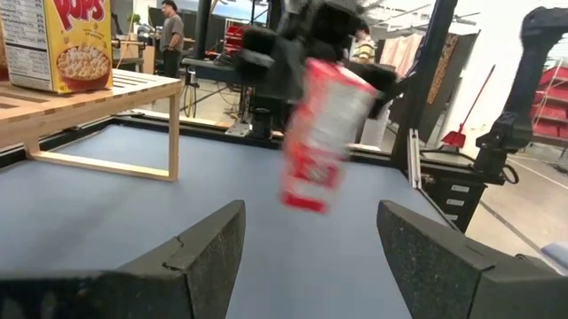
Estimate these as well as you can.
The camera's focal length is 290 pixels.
### How far laterally do the gripper fingers have to travel to be aligned with the box at (56, 29), in mm? Reply in plain English.
Relative to the jaws, the side-to-side position of the box at (56, 29) is 192 mm left.

### would 300 mm of forward travel leave the gripper short of the box at (56, 29)
Nope

### The box at (56, 29): does the gripper go up or down in its camera picture to point straight at it? Reply in plain English.
As shown by the wrist cam, the gripper reaches the box at (56, 29) in aim by moving up.

